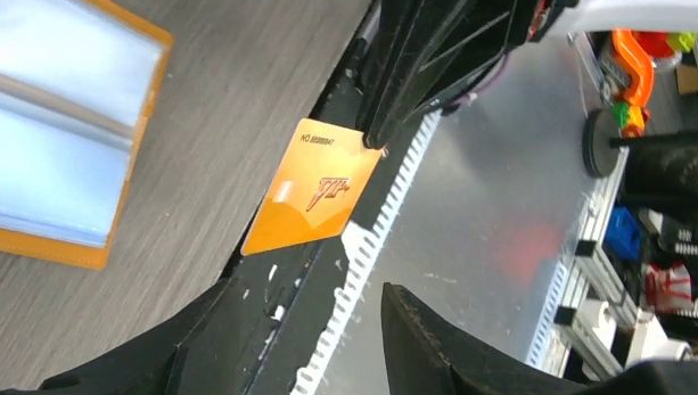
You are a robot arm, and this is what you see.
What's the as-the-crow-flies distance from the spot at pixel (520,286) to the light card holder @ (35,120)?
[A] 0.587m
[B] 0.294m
A
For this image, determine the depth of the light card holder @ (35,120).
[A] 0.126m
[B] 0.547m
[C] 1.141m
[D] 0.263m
D
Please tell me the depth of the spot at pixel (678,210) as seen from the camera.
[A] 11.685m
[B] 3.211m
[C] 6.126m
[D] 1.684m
B
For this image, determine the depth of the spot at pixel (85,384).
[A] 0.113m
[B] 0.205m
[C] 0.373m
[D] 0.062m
D
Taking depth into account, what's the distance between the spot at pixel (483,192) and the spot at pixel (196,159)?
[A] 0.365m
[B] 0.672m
A
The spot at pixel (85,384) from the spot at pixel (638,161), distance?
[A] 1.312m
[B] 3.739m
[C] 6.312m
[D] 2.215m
B
